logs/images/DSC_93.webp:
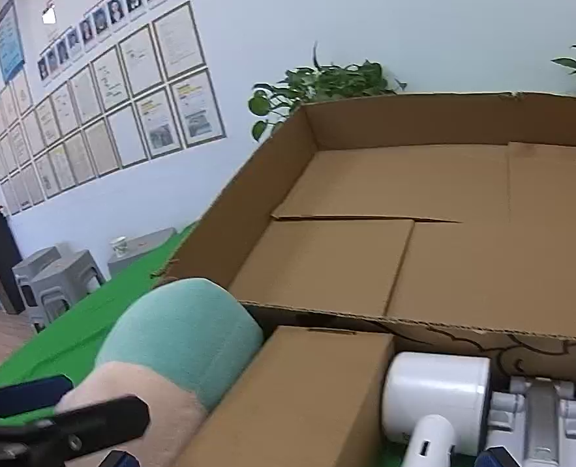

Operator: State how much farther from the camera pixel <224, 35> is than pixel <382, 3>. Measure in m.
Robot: Around 0.28 metres.
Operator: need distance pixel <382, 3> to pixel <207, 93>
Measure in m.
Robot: Around 0.76 metres.
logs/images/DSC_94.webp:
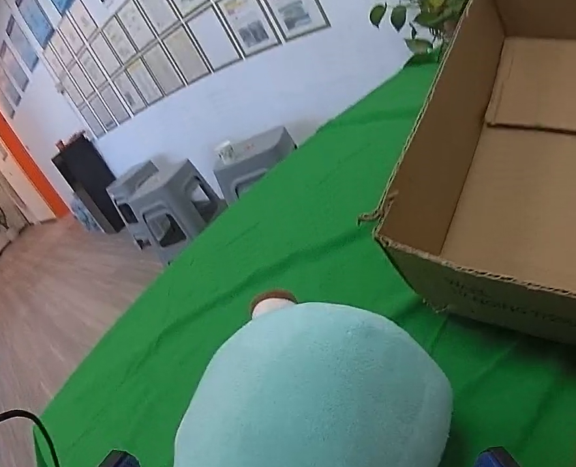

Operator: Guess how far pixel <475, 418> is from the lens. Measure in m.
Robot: Around 0.22 metres.
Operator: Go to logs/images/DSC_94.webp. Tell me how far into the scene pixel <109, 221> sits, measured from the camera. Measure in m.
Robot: Around 3.45 metres.
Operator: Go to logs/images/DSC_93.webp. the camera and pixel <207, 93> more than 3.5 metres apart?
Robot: No.
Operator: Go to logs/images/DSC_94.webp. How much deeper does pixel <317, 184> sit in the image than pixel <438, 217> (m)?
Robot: Around 0.30 metres.
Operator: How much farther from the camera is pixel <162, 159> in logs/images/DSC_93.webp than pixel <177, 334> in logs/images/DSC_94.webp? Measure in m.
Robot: 1.35 metres.
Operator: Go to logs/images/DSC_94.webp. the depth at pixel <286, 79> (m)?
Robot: Around 1.59 metres.
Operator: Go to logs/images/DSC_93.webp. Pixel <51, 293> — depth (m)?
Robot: Around 1.86 metres.
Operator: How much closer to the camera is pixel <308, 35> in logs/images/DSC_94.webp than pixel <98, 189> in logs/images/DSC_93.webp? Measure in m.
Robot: 0.68 metres.
